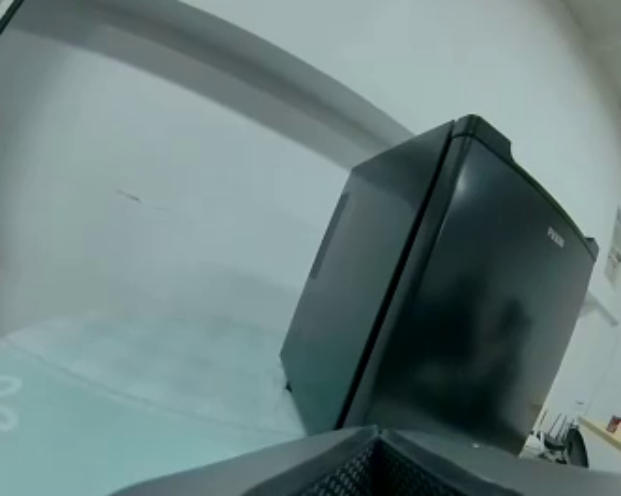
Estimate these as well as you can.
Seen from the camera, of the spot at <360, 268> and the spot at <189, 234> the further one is the spot at <189, 234>.
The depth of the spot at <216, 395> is 16.5 in.
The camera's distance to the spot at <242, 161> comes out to 33.3 in.
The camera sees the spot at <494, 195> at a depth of 11.1 in.
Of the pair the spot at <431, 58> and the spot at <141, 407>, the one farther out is the spot at <431, 58>.
